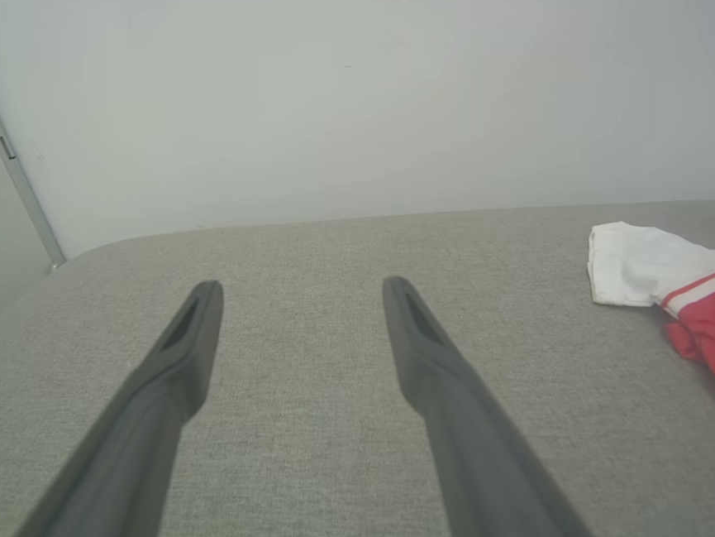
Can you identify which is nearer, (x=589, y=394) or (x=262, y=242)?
(x=589, y=394)

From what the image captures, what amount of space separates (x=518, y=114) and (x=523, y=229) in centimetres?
26.1

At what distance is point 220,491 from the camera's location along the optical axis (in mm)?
202

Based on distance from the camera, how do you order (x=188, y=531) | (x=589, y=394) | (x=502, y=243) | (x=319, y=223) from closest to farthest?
(x=188, y=531), (x=589, y=394), (x=502, y=243), (x=319, y=223)

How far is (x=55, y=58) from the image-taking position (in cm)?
54.0

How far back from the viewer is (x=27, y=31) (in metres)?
0.52

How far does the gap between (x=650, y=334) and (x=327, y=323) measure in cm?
21.9

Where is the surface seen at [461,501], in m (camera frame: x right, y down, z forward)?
(0.016, 0.035, 0.062)

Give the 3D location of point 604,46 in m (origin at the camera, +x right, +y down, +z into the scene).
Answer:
(0.335, -0.302, 0.560)

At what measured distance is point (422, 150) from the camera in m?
0.62

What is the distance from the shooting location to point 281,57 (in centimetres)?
55.7

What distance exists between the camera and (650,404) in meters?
0.24

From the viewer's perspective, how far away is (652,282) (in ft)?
0.96

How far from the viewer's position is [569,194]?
66.1 centimetres

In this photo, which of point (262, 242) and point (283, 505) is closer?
point (283, 505)

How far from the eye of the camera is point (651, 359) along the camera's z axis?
0.26 meters

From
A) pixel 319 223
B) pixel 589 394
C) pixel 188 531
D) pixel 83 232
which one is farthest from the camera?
pixel 83 232

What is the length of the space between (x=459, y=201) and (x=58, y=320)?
562 mm

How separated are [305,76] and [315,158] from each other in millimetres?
119

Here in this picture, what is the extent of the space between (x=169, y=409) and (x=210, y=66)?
60.7 cm

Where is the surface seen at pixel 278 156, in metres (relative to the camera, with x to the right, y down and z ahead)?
(-0.125, -0.176, 0.626)

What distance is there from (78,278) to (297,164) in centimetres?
34.9

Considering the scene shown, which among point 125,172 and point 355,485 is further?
point 125,172
